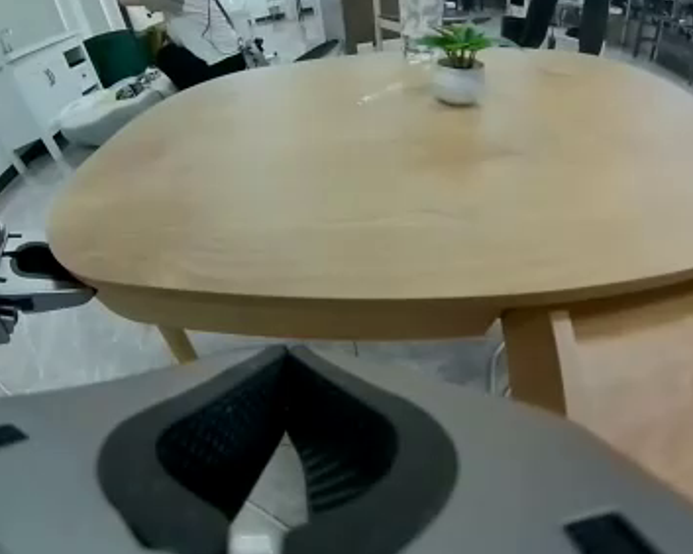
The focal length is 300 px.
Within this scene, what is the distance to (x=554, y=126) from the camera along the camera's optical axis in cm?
25.5

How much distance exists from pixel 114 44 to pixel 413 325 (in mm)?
3246

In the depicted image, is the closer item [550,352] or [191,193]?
[550,352]

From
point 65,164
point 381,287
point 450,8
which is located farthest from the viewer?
point 65,164

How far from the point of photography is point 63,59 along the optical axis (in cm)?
117.2

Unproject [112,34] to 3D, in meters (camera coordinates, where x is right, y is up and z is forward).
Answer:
(-2.064, 2.074, 1.531)

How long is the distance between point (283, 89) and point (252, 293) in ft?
1.128

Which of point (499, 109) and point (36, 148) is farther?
point (36, 148)

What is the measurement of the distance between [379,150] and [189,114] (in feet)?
1.003

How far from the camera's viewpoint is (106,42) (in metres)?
1.530

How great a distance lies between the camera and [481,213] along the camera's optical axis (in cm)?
19.7

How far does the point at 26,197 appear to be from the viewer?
109.2cm

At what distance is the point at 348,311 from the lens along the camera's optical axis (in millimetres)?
175

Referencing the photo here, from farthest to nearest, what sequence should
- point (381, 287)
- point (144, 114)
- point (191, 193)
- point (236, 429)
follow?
point (144, 114) → point (191, 193) → point (381, 287) → point (236, 429)

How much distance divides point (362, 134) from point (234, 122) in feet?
0.557

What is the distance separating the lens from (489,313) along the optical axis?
189 millimetres

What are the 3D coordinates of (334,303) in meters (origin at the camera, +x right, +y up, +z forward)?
(-0.006, -0.015, 0.171)

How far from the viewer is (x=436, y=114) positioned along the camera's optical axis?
28.1cm

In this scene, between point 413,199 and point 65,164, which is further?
point 65,164

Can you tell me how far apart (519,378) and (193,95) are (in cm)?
59.7

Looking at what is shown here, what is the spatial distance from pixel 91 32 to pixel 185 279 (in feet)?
13.232

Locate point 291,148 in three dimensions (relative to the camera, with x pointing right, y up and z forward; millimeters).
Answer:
(-52, 123, 263)

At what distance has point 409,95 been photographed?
0.316 metres
